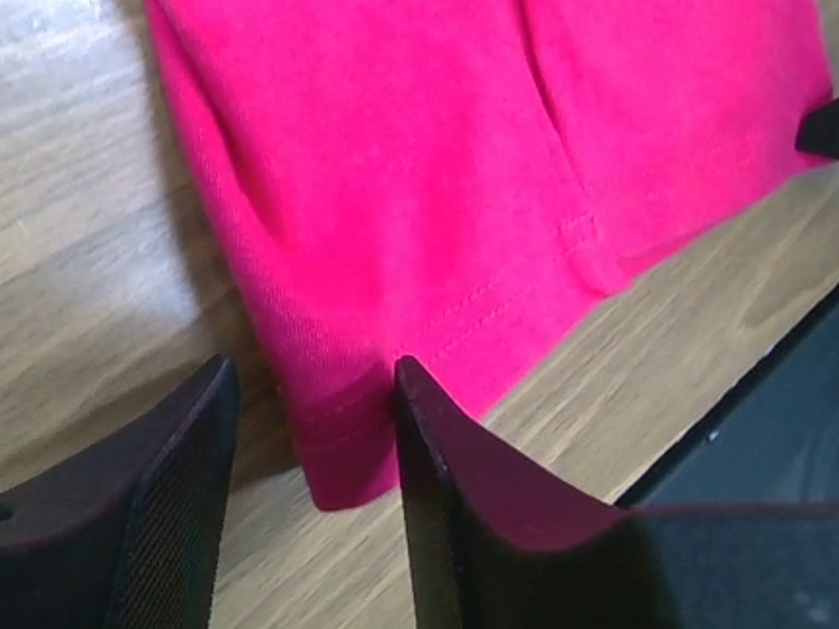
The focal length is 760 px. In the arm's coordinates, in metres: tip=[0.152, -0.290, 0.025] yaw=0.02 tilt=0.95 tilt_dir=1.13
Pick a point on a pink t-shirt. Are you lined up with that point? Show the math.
Pink t-shirt: pixel (486, 49)
Going straight down, the gripper lands at: (310, 372)
Gap right in the picture ≈ 0.048 m
Gap up in the picture ≈ 0.069 m
Picture right, in the arm's axes = (cos(yaw), sin(yaw)) = (cos(0.02), sin(0.02)) = (1.000, 0.020)
Picture up, in the arm's axes = (-sin(yaw), cos(yaw)) = (-0.020, 1.000)
Move = gap right × picture right + gap up × picture up = 0.048 × (1.000, 0.020) + 0.069 × (-0.020, 1.000) = (0.047, 0.070) m
New position = tip + move = (0.152, -0.290) + (0.047, 0.070) = (0.199, -0.220) m
Length of the move = √(0.047² + 0.070²) = 0.084 m
Lined up (within 0.02 m)? 0.084 ≥ 0.02, so no
